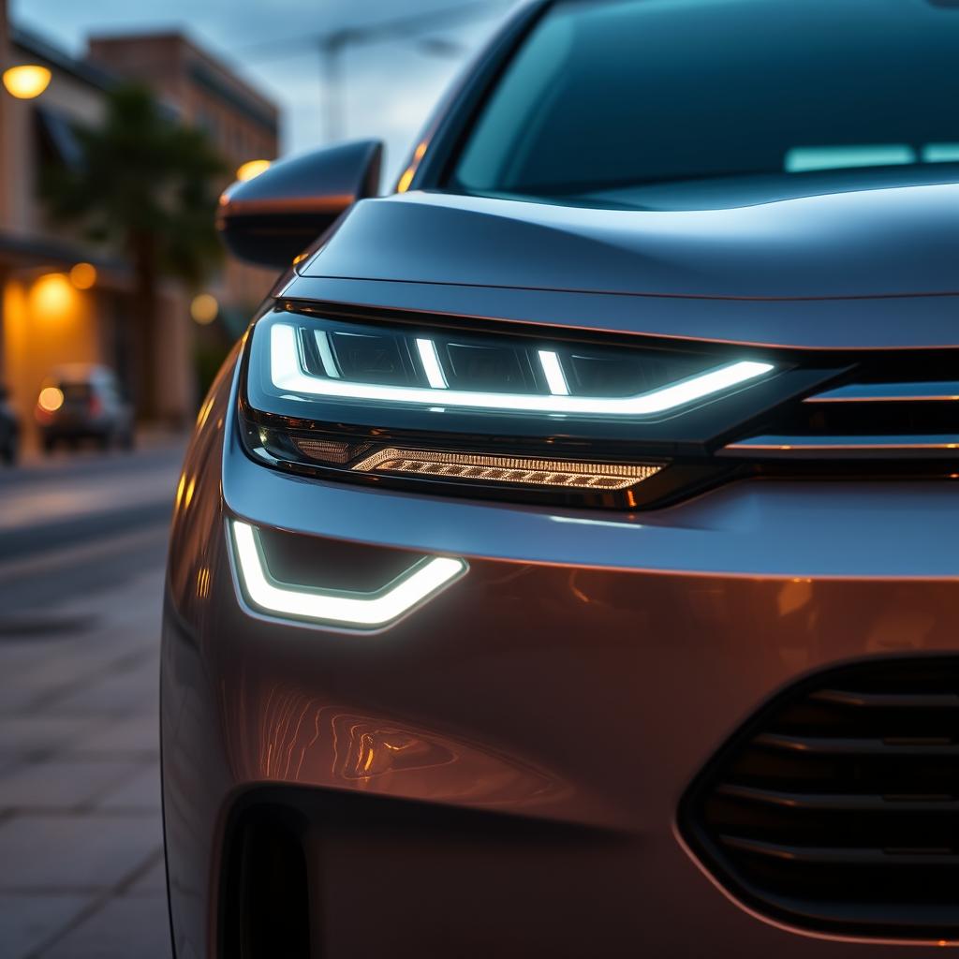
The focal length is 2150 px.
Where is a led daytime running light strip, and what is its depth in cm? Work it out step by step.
Position in the image: (508, 404)
Opposite edges: (273, 376), (772, 369)
Apparent size = √((772 - 273)² + (376 - 369)²) = 499 px
Real size ≈ 43.9 cm
Distance = focal length × real size / apparent size = 2150 × 43.9 / 499 = 189.1 cm
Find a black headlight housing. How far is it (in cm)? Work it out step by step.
Position in the image: (492, 407)
Opposite edges: (243, 392), (799, 385)
Apparent size = √((799 - 243)² + (392 - 385)²) = 556 px
Real size ≈ 49.0 cm
Distance = focal length × real size / apparent size = 2150 × 49.0 / 556 = 189.5 cm
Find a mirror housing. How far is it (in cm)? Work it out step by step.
Position in the image: (295, 201)
Opposite edges: (225, 242), (382, 152)
Apparent size = √((382 - 225)² + (242 - 152)²) = 181 px
Real size ≈ 20.6 cm
Distance = focal length × real size / apparent size = 2150 × 20.6 / 181 = 244.7 cm
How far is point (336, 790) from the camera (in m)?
1.840
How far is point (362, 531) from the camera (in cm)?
185.7
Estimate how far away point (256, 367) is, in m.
1.977
